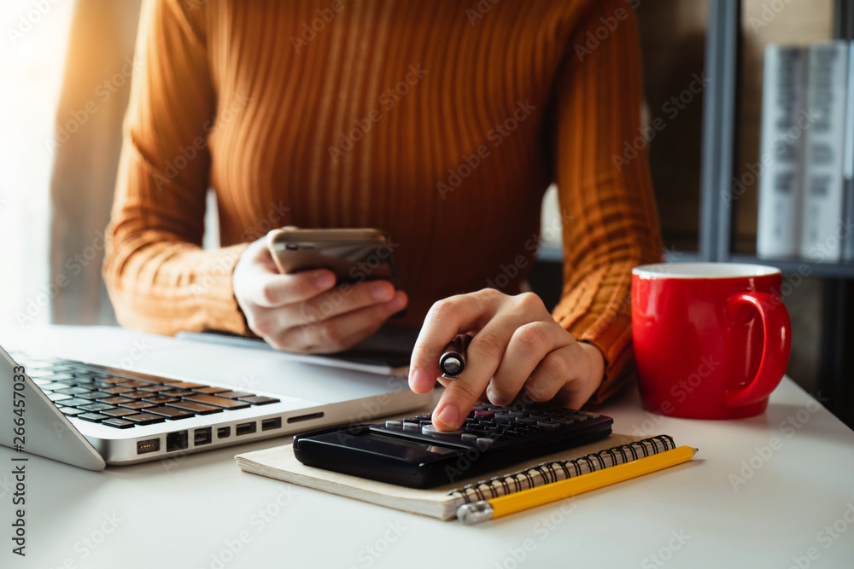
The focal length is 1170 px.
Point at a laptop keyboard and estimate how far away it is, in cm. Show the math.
Pixel: (127, 393)
Opposite edges: (12, 355), (278, 401)
Size in pixels = sqrt((278 - 12)^2 + (401 - 355)^2) = 270 px
Real size: about 17.3 cm
Distance from the camera = focal length * real size / size in pixels = 1170 * 17.3 / 270 = 75.0 cm
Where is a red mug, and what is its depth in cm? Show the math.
Pixel: (709, 338)
Opposite edges: (669, 264), (748, 416)
Size in pixels = sqrt((748 - 669)^2 + (416 - 264)^2) = 171 px
Real size: about 11.5 cm
Distance from the camera = focal length * real size / size in pixels = 1170 * 11.5 / 171 = 78.7 cm
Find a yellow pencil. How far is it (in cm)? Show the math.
Pixel: (570, 487)
Opposite edges: (459, 518), (696, 451)
Size in pixels = sqrt((696 - 459)^2 + (518 - 451)^2) = 246 px
Real size: about 13.0 cm
Distance from the camera = focal length * real size / size in pixels = 1170 * 13.0 / 246 = 61.8 cm
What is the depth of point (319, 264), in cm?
87.8
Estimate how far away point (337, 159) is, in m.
1.16
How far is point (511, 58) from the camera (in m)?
1.14
